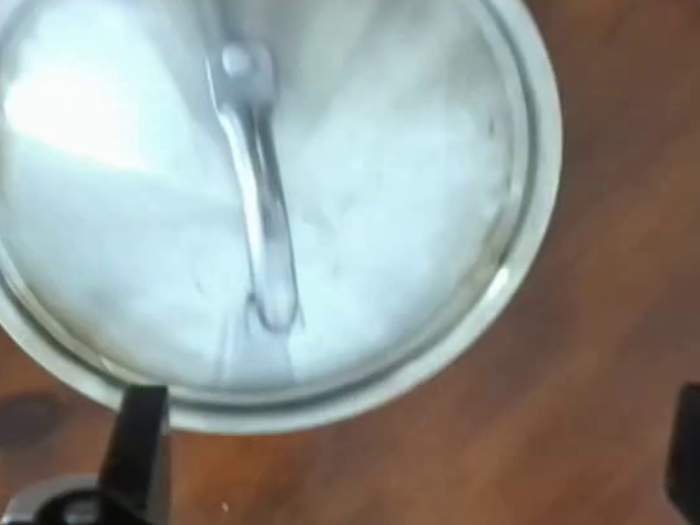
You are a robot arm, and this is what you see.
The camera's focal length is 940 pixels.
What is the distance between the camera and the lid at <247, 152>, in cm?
approx. 31 centimetres
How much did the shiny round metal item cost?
Can't tell from the photo
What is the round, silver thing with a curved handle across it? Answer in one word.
Lid
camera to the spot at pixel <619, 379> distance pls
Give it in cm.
approx. 41 centimetres
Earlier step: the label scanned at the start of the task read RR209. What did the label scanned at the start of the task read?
The label read RR209.
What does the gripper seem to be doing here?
Possibly handling a pot lid
